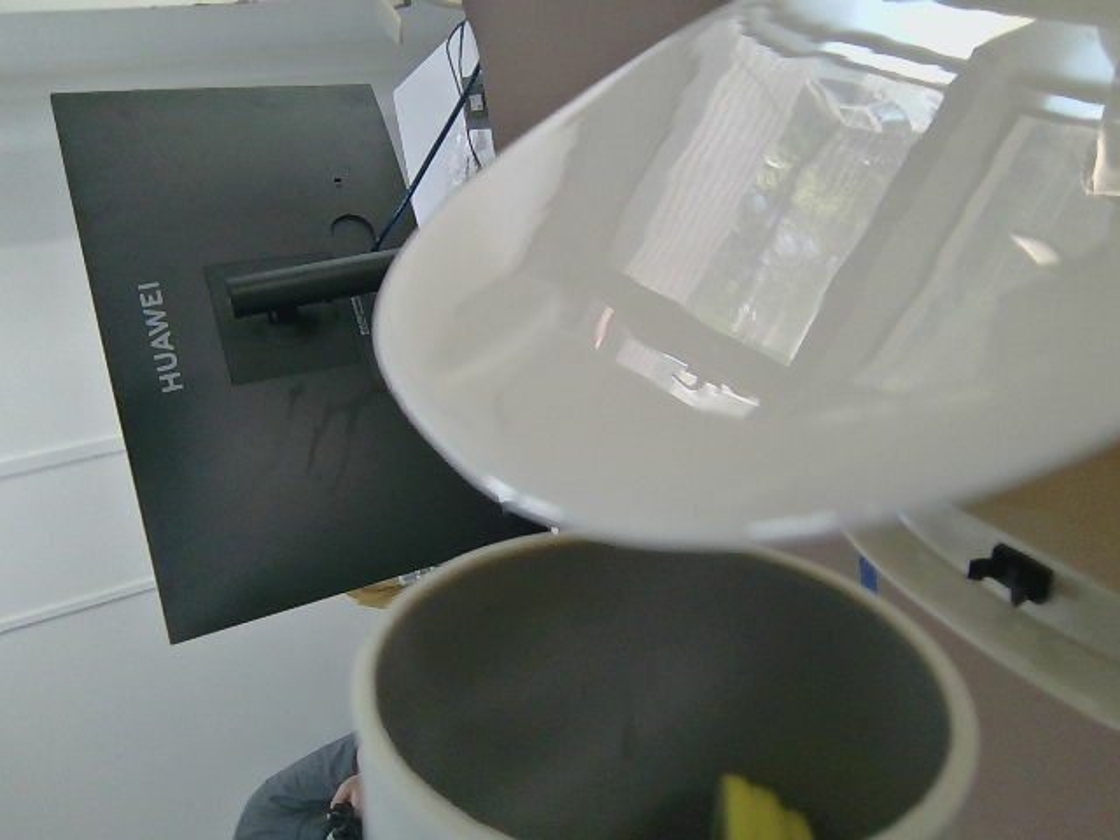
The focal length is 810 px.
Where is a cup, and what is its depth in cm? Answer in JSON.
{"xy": [566, 686], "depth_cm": 14.8}
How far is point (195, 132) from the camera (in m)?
0.808
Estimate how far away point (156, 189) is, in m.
0.776
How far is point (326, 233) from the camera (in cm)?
82.1
